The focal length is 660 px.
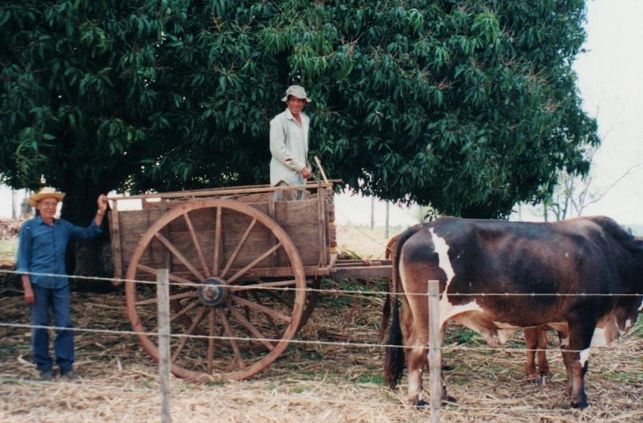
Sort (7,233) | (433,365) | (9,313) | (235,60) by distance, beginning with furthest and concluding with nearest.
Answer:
1. (7,233)
2. (9,313)
3. (235,60)
4. (433,365)

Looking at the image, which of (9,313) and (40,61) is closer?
(40,61)

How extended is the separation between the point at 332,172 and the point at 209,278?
2.53m

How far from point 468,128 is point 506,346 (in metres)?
2.79

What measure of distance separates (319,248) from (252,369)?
1.25 m

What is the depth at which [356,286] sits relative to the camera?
10.8 m

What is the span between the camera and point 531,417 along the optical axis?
5311 mm

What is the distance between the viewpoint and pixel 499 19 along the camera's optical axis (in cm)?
820

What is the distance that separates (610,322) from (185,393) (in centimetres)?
386

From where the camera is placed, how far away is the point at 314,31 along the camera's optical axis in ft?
22.9

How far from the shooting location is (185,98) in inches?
289

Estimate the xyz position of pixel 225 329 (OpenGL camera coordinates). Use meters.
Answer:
(-0.88, -1.08, -6.03)

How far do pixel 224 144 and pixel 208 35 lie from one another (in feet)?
4.14

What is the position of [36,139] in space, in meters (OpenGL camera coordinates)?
(-2.74, 0.69, -6.44)

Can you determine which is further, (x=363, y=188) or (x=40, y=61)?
(x=363, y=188)

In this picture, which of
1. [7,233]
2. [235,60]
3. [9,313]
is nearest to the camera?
[235,60]

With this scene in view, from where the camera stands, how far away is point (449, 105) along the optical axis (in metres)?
7.94

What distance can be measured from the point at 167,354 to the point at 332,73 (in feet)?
14.2

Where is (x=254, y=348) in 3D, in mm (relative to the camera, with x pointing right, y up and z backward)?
(-693, -1419, -6865)

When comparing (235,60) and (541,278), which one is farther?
(235,60)

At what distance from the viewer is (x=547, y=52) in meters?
8.56

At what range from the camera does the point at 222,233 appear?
20.3ft

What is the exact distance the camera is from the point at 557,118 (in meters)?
8.24
